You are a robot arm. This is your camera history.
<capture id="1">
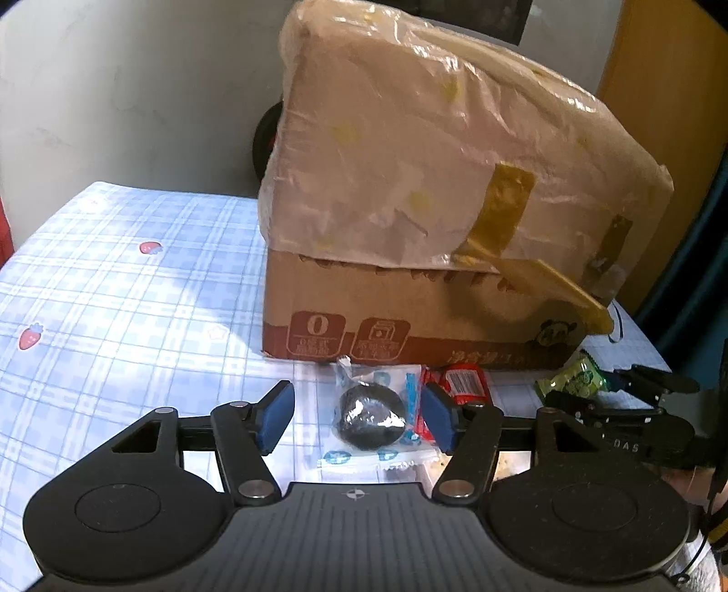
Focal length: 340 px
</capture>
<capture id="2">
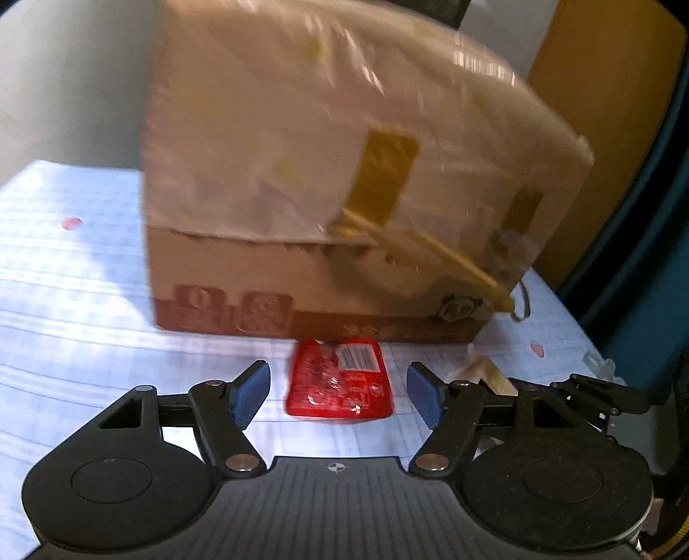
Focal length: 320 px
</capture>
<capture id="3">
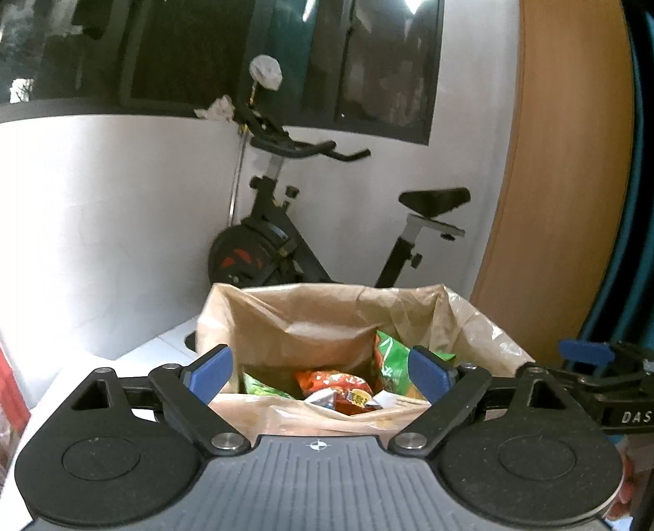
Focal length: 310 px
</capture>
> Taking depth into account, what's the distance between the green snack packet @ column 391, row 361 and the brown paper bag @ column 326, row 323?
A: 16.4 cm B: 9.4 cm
B
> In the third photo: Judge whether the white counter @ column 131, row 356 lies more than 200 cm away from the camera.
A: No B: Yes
A
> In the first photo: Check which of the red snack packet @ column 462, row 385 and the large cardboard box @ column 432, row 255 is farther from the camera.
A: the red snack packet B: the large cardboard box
A
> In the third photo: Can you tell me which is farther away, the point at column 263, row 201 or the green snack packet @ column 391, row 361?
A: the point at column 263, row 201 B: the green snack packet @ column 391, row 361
A
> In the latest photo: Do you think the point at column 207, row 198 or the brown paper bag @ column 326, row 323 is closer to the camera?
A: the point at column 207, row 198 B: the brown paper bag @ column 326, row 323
B
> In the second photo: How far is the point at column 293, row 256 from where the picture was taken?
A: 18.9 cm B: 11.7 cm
A
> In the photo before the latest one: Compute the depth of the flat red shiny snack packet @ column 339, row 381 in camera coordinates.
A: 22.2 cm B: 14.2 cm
A
